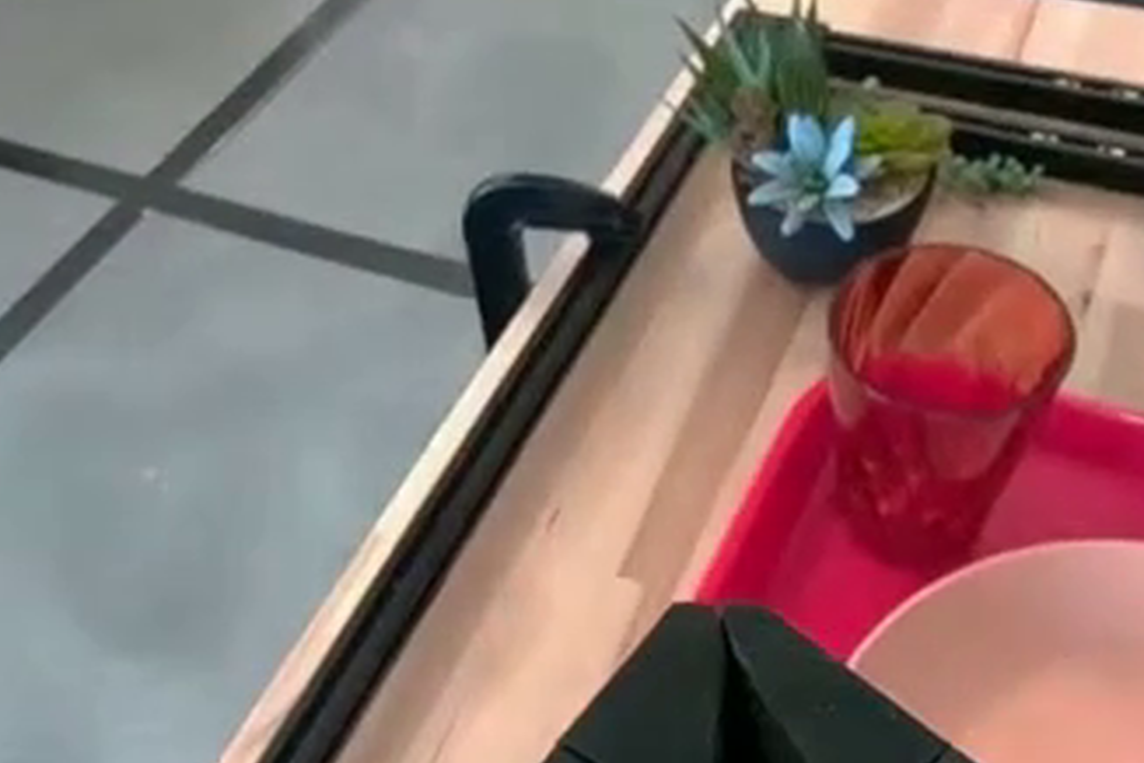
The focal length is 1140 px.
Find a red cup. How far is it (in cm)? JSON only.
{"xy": [953, 327], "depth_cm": 45.2}
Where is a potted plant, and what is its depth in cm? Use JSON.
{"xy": [837, 152], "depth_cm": 52.3}
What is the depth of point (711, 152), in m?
0.676
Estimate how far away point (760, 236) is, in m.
0.573
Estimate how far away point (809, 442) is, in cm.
52.0
